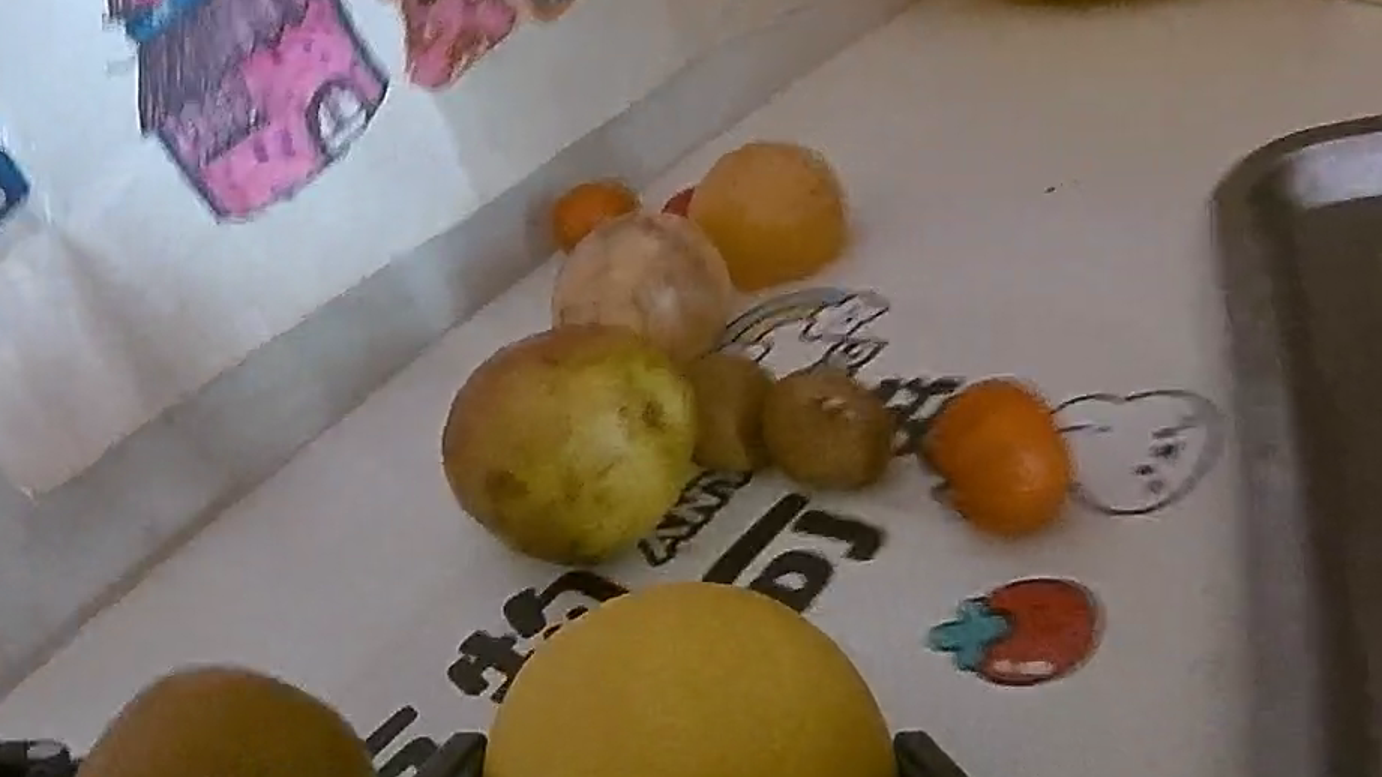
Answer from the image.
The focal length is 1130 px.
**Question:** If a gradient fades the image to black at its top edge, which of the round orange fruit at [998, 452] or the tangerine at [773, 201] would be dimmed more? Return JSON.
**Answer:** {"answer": "the tangerine"}

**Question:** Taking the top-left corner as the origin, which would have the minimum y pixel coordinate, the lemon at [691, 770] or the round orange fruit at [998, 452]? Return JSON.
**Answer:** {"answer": "the round orange fruit"}

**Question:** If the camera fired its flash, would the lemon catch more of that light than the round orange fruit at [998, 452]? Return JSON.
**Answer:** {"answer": "yes"}

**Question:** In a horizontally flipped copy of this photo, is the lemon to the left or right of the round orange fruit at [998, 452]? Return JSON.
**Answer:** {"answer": "right"}

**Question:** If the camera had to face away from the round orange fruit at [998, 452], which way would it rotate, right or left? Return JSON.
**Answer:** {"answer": "left"}

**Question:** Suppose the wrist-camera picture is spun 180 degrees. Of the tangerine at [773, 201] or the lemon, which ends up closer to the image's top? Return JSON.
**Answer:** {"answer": "the lemon"}

